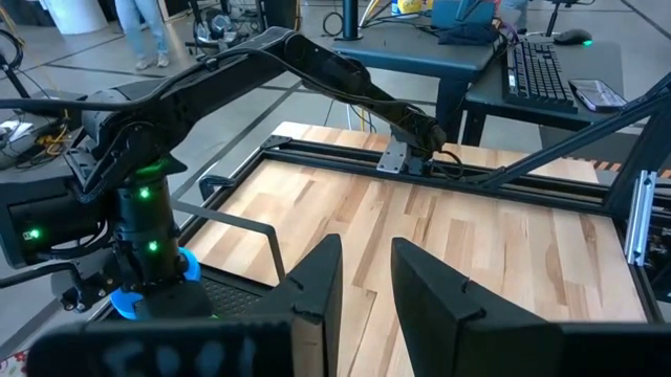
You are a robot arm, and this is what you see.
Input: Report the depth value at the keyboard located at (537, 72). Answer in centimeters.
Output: It's 99.0 cm away.
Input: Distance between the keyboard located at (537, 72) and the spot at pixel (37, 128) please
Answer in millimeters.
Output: Roughly 3392 mm.
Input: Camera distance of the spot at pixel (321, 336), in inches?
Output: It's 2.5 in away.
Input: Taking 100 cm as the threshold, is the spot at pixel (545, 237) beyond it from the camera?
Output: No
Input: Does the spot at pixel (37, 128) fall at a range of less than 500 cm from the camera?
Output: Yes
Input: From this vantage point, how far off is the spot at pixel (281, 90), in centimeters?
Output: Its depth is about 334.4 cm.
